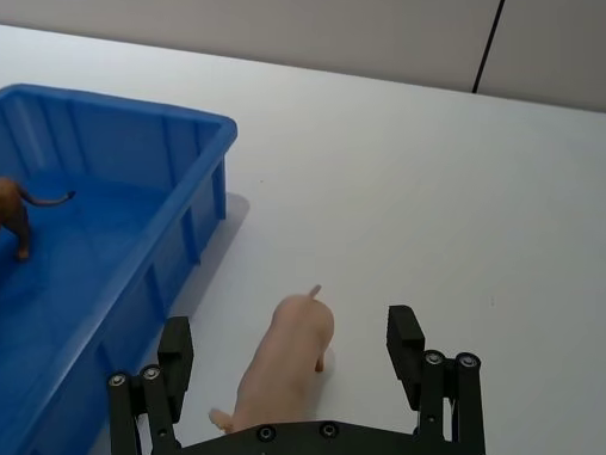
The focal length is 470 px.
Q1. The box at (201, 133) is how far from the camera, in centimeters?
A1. 31.4

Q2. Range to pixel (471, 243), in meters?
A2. 0.345

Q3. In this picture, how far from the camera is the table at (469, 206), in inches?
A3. 14.7

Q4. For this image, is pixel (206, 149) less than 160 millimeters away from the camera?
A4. No.

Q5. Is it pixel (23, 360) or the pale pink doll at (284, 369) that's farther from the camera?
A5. pixel (23, 360)

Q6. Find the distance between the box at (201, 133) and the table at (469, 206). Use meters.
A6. 0.213

